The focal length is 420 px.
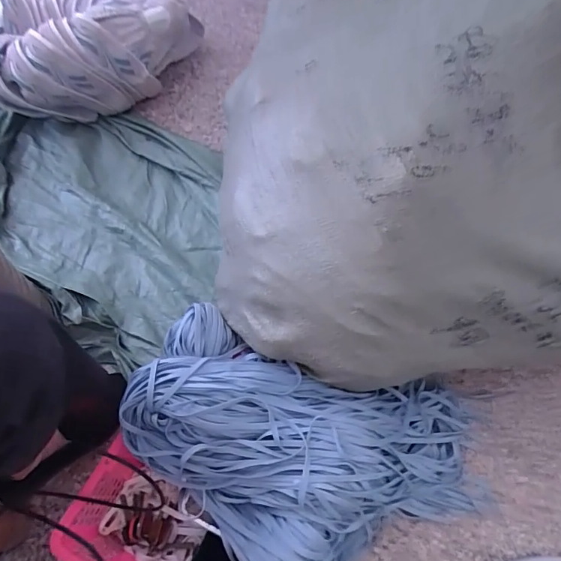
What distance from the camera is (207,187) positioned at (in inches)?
32.97

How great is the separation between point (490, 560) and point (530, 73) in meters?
0.65

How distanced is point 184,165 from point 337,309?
1.730ft

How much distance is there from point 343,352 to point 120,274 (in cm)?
48.5

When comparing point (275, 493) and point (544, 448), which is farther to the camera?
point (544, 448)

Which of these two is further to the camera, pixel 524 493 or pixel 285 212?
pixel 524 493

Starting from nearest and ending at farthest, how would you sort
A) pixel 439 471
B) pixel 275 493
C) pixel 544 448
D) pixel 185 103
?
pixel 275 493, pixel 439 471, pixel 544 448, pixel 185 103

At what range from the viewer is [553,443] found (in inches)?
28.02

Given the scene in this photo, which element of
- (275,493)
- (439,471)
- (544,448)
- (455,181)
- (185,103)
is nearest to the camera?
(455,181)

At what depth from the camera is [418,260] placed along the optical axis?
464 millimetres

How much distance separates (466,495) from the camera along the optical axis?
66.2 cm

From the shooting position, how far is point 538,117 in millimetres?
496

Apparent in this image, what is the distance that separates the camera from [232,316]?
58.3 centimetres

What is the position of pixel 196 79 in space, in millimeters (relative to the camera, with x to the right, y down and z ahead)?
(-189, -447, 960)

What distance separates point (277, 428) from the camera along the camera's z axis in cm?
53.4

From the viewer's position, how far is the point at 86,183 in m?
0.84

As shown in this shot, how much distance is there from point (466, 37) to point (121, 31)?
636 mm

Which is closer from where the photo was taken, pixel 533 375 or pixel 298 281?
pixel 298 281

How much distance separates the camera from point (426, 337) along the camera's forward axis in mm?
511

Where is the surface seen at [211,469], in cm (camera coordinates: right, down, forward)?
(-9.1, 25.0, 53.6)

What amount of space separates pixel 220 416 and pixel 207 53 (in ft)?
2.77

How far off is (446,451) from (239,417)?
14.29 inches

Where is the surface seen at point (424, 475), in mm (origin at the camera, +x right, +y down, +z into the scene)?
(211, 290, 623)
